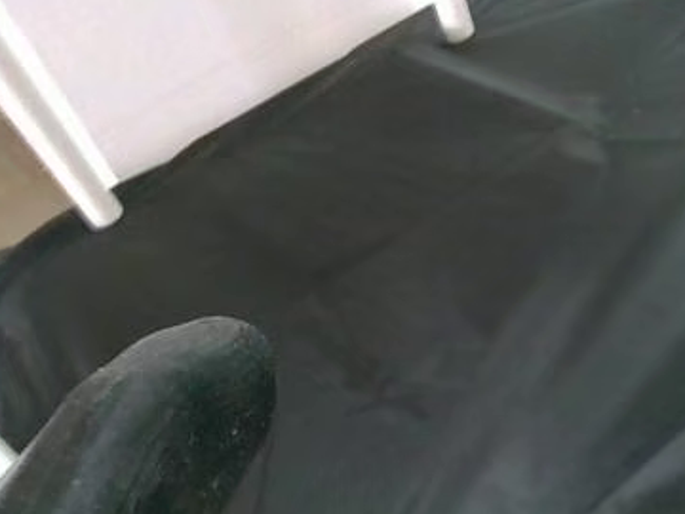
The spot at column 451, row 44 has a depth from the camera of 61.3 centimetres.
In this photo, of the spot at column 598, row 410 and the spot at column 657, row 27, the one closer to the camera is the spot at column 598, row 410.
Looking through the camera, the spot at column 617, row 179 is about 39.2 centimetres away.
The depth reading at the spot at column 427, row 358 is 33.7 centimetres.
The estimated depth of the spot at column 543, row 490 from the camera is 26.1 centimetres.
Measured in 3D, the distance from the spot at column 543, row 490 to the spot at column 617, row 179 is 19.3 centimetres.
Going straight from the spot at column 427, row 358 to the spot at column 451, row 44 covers 35.1 centimetres.
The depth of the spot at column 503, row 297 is 35.0 centimetres.
